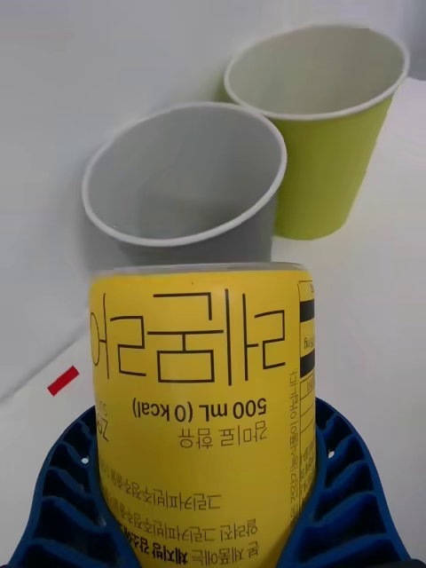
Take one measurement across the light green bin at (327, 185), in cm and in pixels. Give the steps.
Physical size: about 18.5 cm
Opposite edges: (226, 91), (371, 152)
Size in pixels = sqrt((371 - 226)^2 + (152 - 91)^2) = 157 px
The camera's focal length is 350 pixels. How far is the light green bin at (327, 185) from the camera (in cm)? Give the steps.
Depth = focal length * physical size / size in pixels = 350 * 18.5 / 157 = 41.2 cm
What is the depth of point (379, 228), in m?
0.539
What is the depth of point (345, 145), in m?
0.380
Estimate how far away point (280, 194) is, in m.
0.481
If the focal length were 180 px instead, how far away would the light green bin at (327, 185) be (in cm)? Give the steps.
Depth = focal length * physical size / size in pixels = 180 * 18.5 / 157 = 21.2 cm
